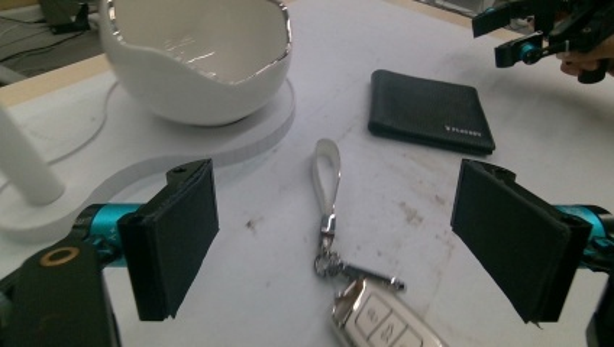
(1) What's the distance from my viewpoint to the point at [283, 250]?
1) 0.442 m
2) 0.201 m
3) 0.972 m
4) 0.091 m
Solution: 2
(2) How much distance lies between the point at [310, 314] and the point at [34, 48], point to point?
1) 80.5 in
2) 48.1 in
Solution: 1
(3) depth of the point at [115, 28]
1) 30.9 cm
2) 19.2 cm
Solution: 2
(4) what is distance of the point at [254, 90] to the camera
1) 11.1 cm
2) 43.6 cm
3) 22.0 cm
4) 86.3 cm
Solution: 3
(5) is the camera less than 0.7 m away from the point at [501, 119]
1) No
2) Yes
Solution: 2
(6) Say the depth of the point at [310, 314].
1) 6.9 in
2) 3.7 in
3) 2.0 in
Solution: 1
